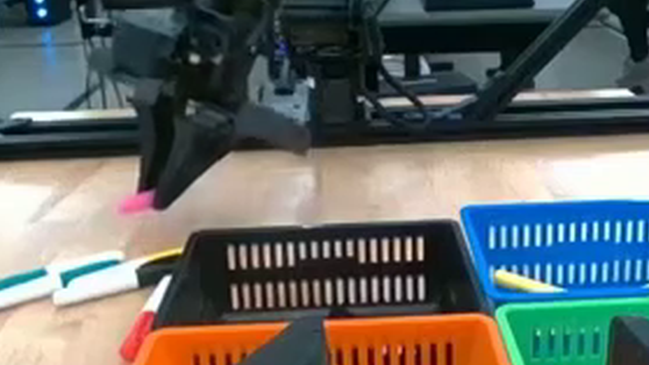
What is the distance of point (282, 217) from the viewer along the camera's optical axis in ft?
1.963

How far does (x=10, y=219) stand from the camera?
0.618 meters

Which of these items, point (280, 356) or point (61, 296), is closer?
point (280, 356)

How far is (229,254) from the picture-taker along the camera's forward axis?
0.436 meters

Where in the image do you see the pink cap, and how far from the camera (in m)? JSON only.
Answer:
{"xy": [136, 203], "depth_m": 0.634}

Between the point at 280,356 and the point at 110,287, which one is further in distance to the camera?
the point at 110,287

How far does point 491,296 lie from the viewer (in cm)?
34.8

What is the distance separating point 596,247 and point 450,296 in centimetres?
10.6

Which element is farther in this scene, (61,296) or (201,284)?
(61,296)

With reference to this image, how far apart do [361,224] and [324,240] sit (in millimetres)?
23

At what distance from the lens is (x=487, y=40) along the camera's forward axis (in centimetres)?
110.0

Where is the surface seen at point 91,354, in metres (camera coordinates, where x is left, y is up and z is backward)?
(0.129, -0.097, -0.430)

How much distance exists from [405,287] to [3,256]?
0.298 metres

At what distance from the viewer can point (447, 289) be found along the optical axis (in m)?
0.416

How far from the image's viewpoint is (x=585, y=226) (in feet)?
1.454

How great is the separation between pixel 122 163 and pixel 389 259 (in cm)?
38.0

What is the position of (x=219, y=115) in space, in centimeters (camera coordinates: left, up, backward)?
(7.2, 4.7, -53.8)

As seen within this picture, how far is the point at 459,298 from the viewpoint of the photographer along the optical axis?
1.284ft
